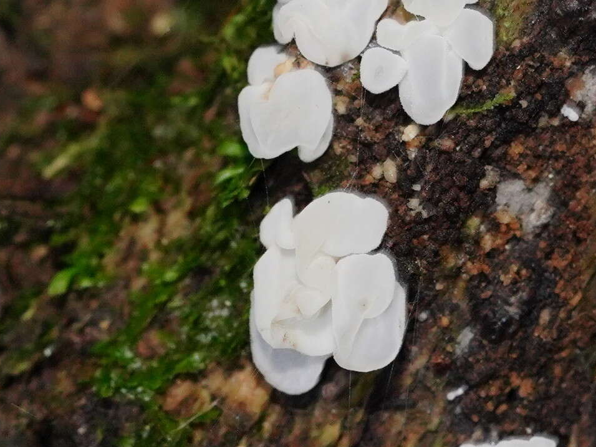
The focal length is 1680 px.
Question: Looking at the white cap of fungus seen at x=327, y=287, how wide is it?
Answer: 0.6 inches

